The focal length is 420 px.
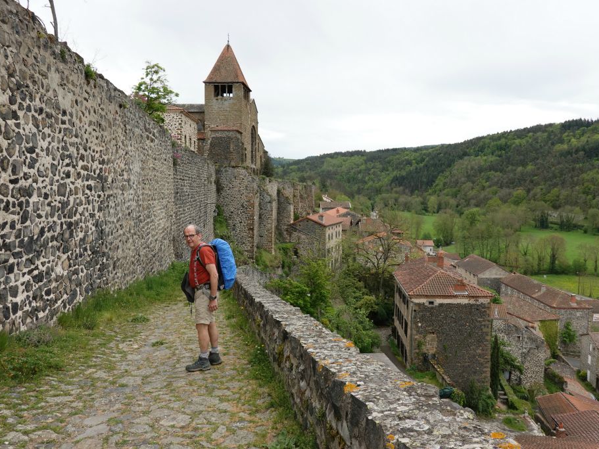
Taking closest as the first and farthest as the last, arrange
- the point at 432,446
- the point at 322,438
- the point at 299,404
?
1. the point at 432,446
2. the point at 322,438
3. the point at 299,404

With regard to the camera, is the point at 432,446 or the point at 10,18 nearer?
the point at 432,446

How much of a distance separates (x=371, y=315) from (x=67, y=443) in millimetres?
32710

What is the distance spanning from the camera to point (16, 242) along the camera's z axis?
481cm

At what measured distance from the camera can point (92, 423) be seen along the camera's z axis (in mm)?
3570

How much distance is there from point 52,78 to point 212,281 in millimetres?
3610

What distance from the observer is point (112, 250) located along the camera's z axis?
8324 mm

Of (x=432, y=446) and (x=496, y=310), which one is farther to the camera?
(x=496, y=310)

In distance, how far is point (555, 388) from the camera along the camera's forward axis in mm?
32612

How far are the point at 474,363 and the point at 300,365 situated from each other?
22848 mm

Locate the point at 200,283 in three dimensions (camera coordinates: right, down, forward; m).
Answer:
(-1.13, 0.67, 4.82)

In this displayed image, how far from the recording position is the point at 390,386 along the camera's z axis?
2.74 m

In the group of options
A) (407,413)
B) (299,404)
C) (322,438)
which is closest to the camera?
(407,413)

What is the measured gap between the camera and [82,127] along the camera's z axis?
22.5ft

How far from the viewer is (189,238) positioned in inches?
188

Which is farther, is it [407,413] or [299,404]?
[299,404]

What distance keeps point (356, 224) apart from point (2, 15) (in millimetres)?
51428

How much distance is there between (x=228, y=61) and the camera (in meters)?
29.9

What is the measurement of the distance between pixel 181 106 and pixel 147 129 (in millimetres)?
25919

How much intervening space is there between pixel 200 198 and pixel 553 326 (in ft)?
124

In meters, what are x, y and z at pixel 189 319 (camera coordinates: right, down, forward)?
(-2.01, 1.72, 7.72)

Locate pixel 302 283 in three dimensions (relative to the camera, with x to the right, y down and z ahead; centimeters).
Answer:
(8, 163, 1174)

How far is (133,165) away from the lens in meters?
9.80
